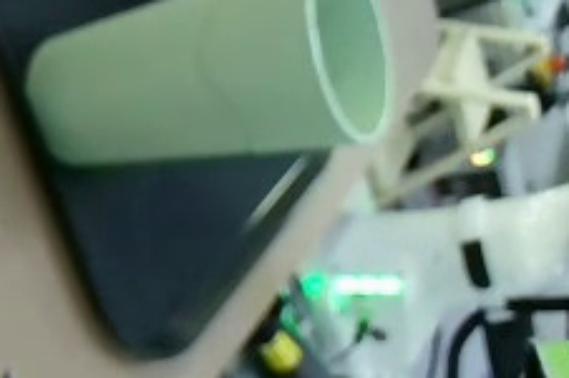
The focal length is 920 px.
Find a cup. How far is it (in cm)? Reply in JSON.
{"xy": [263, 61], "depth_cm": 36.7}
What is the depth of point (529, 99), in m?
2.020
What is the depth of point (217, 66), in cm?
38.0
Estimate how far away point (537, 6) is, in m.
2.389
